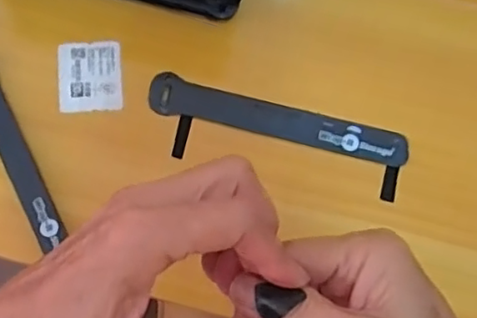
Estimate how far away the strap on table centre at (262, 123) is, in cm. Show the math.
Opposite edges: (147, 103), (400, 170)
Real size: about 20.1 cm
Size in pixels = sqrt((400 - 147)^2 + (170 - 103)^2) = 262 px
Focal length: about 600 px
Distance = focal length * real size / size in pixels = 600 * 20.1 / 262 = 46.0 cm
